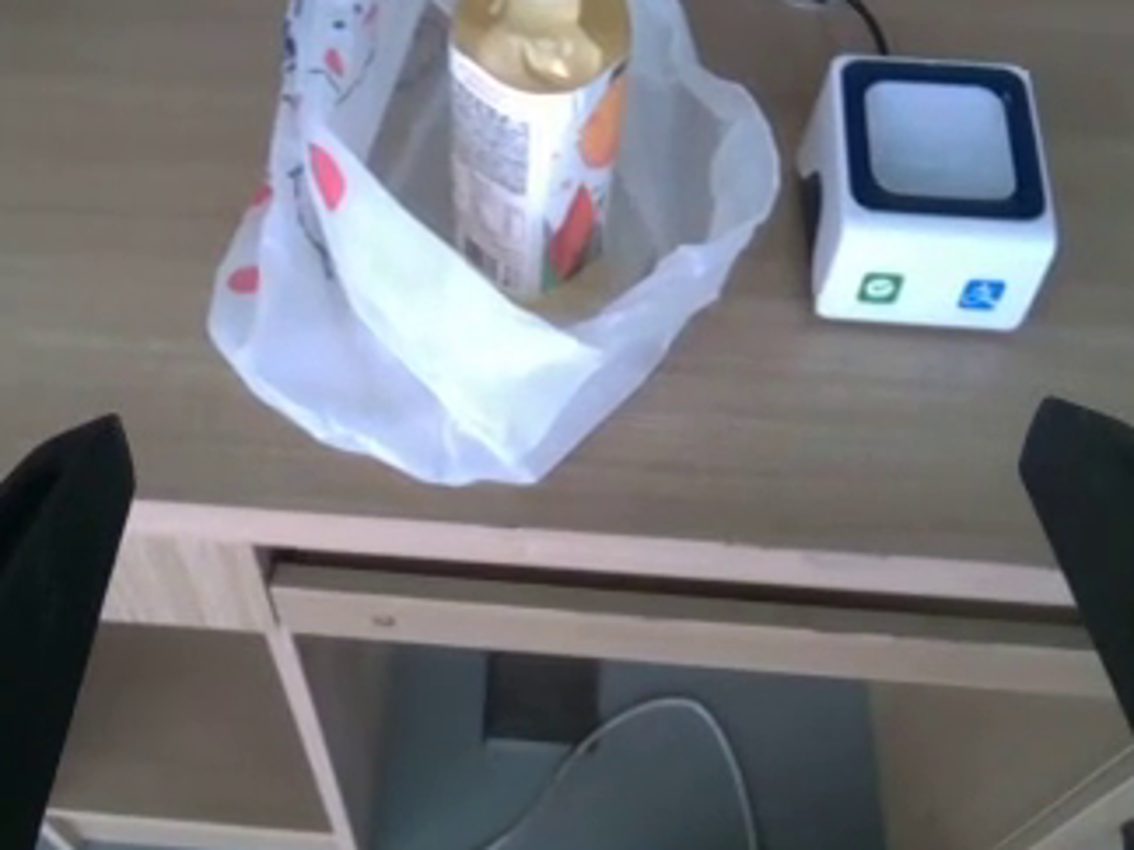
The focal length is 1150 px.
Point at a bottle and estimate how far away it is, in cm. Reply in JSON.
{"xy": [540, 19], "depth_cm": 41.1}
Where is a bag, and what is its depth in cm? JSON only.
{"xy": [369, 334], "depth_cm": 46.7}
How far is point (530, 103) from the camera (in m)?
0.43
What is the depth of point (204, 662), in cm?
107.8
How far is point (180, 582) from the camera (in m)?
0.56
